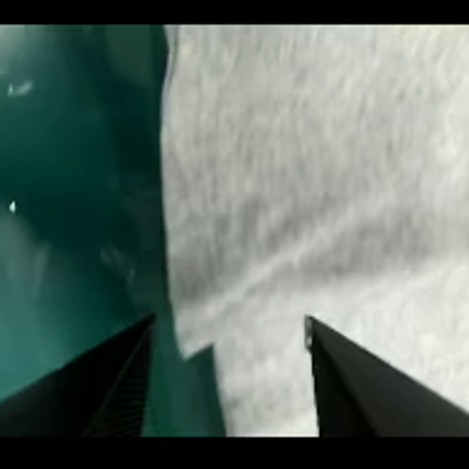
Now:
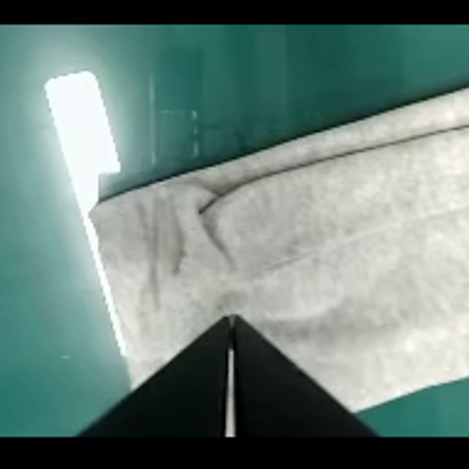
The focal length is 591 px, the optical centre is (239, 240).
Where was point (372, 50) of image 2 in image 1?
out of view
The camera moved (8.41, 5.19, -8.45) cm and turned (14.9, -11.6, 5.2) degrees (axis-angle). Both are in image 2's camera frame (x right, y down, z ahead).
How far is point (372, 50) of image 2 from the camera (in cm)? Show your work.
In image 1: out of view, so can't triangulate
Estimated depth ≈ 25.2 cm
